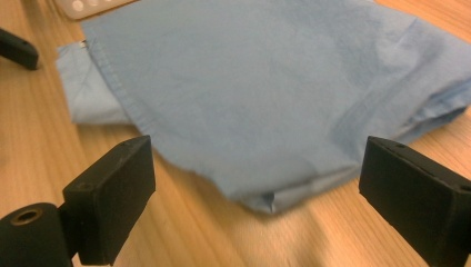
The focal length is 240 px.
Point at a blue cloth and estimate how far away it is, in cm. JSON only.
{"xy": [267, 95], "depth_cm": 16.6}
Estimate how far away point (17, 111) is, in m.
0.178
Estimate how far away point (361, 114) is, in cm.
14.5
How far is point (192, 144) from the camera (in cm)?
14.9
